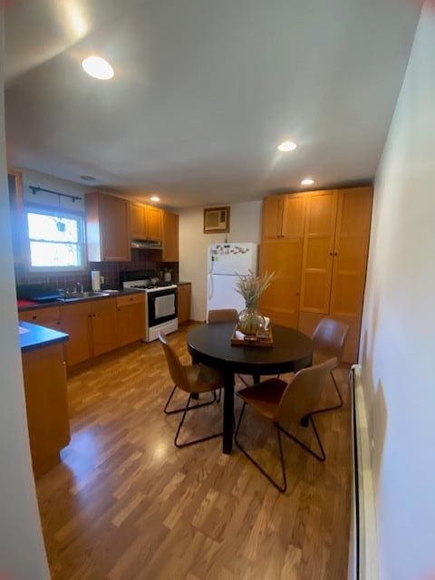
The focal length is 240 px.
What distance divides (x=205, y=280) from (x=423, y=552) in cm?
449

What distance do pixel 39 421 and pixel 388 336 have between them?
2.13 metres

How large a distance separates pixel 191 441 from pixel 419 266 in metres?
1.84

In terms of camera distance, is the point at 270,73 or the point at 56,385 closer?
the point at 270,73

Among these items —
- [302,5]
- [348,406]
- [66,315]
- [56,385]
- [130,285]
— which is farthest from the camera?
[130,285]

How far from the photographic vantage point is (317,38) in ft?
3.61

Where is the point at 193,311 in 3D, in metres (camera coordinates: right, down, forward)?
(-0.51, 0.46, 5.16)

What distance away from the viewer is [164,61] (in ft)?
4.09

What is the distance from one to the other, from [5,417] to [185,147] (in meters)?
2.35

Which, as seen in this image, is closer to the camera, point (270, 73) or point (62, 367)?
point (270, 73)

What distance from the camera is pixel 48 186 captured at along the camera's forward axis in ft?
10.2

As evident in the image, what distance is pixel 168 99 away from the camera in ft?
5.12

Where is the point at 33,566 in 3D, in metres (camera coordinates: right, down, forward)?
(-0.50, 0.75, 0.65)

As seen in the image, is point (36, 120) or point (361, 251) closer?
point (36, 120)

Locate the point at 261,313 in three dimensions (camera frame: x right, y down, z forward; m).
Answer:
(0.69, 0.36, 3.80)

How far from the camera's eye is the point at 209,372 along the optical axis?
2018 millimetres

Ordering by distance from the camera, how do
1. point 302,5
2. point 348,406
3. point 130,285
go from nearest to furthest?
point 302,5 < point 348,406 < point 130,285

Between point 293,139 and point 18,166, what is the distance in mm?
3021

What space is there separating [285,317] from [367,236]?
151cm

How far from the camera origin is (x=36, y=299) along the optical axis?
2785mm

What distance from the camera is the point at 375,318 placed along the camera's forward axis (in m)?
1.85

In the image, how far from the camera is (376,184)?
2697 mm

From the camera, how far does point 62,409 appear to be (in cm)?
164
